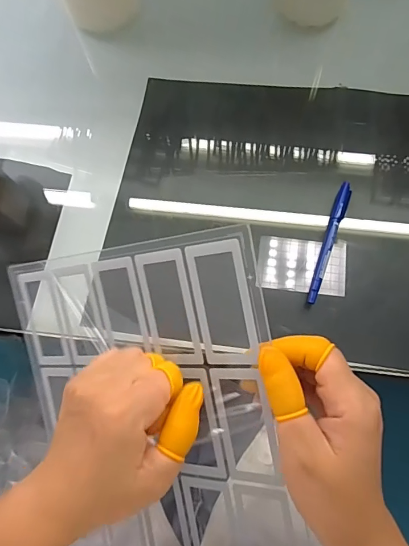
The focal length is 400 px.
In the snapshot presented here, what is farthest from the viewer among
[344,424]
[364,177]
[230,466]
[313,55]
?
[364,177]

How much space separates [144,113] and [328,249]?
0.475 meters

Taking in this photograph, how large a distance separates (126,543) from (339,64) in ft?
2.195

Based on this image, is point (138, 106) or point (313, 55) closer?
point (313, 55)

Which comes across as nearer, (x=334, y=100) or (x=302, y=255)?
(x=334, y=100)

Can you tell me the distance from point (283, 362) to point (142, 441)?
0.309ft

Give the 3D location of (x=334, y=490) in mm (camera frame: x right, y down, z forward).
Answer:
(70, 115, 214)

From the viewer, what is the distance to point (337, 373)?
0.224 meters

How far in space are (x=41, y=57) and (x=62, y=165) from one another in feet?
0.934

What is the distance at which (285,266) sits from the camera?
9.106 ft

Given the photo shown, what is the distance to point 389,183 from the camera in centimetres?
67.2

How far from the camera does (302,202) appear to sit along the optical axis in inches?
27.70

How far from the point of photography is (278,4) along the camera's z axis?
49.6 centimetres

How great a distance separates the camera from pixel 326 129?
2.390ft

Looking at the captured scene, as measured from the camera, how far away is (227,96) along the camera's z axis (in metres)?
0.742

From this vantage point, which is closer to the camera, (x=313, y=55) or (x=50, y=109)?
(x=313, y=55)

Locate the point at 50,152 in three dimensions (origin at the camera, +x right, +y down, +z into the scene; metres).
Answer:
(-0.273, -0.216, 0.722)

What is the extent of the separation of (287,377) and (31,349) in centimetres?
23.5

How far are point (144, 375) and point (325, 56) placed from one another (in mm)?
579

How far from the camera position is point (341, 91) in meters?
0.707

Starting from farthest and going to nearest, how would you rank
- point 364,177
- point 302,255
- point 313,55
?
point 302,255, point 364,177, point 313,55

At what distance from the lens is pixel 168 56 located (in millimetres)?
683

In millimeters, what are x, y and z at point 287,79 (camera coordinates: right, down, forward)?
(139, -319, 641)
